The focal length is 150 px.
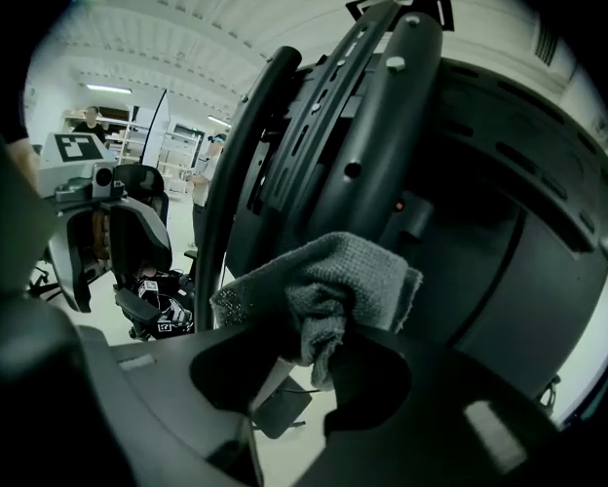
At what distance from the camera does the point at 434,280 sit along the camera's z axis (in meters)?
0.135

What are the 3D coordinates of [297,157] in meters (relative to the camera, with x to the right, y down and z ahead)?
(-0.007, -0.101, 0.158)

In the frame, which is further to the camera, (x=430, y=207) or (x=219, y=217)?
(x=219, y=217)

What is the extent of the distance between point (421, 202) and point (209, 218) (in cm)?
29.2

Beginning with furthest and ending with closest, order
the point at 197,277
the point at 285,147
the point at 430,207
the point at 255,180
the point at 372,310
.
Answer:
the point at 255,180 > the point at 197,277 > the point at 285,147 > the point at 430,207 > the point at 372,310

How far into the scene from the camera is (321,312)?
79 millimetres

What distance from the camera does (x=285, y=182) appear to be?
0.169 m

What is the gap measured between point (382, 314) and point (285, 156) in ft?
0.627

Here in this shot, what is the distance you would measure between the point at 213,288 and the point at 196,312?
9.9 cm

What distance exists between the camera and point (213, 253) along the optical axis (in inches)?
9.35

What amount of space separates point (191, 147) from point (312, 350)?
523.4 centimetres

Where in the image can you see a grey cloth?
(331, 283)

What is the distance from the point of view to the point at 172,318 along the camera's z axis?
1.645 feet

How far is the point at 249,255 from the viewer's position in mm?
313

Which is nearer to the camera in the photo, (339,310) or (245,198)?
(339,310)

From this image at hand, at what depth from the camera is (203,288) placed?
25.8 centimetres

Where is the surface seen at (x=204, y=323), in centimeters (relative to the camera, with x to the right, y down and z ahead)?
(-24.4, 19.6, 29.2)

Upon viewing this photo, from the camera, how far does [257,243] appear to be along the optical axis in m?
0.295
